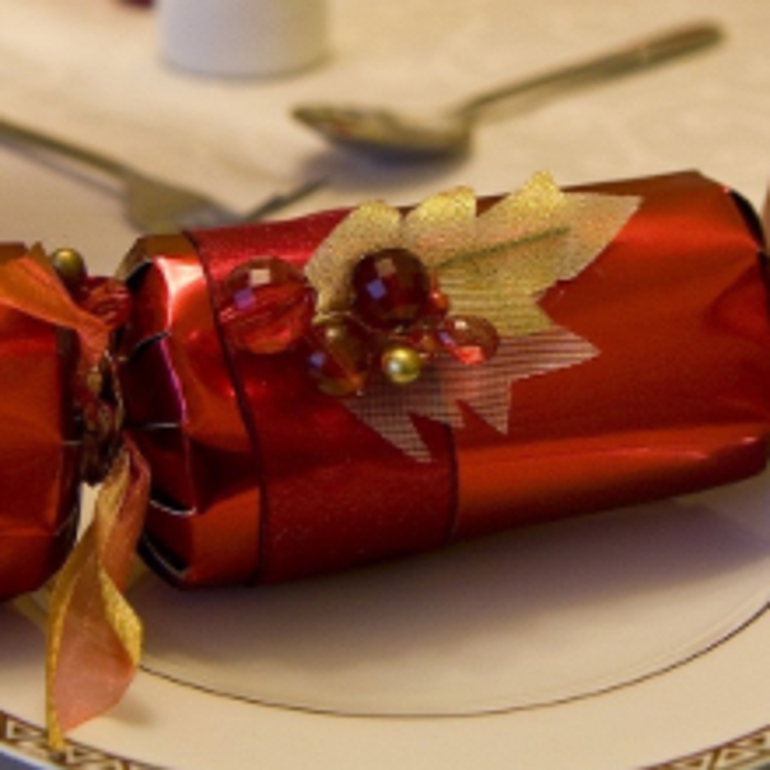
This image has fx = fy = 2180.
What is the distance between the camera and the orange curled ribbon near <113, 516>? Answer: Around 308 mm
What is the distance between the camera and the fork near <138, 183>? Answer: Around 492 mm
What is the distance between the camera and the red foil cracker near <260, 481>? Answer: Around 313 mm
